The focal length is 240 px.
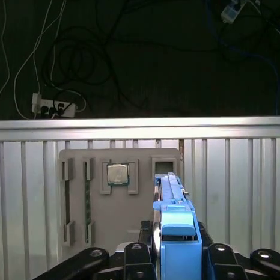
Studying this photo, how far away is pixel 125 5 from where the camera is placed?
1.22m

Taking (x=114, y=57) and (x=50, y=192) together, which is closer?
(x=50, y=192)

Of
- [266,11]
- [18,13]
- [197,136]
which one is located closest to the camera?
[197,136]

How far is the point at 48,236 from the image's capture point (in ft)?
1.41

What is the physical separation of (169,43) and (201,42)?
0.530ft

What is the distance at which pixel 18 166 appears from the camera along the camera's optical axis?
1.410 feet

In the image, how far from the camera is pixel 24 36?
1279 mm

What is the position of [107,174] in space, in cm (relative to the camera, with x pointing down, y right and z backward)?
(5.8, -5.4, -40.1)

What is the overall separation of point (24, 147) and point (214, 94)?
101.4cm

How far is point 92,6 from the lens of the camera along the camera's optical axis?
1241 millimetres

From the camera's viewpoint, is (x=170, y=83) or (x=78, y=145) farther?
(x=170, y=83)

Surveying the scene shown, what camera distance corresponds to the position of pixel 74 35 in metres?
1.25

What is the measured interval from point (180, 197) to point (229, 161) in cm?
28.4

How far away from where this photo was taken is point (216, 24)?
120.1 cm

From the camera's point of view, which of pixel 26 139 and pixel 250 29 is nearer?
pixel 26 139

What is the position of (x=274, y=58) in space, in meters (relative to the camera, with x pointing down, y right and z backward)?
(-0.424, 0.699, -1.193)

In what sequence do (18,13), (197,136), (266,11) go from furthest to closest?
(18,13) > (266,11) > (197,136)

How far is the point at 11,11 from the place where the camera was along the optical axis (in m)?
1.28

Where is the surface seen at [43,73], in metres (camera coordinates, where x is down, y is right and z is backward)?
(-0.348, -0.507, -1.271)

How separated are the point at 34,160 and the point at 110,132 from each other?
0.475 ft

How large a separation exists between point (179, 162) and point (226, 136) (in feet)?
0.30

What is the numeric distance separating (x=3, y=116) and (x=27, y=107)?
0.442 feet

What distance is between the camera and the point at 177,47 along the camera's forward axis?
121.7 centimetres
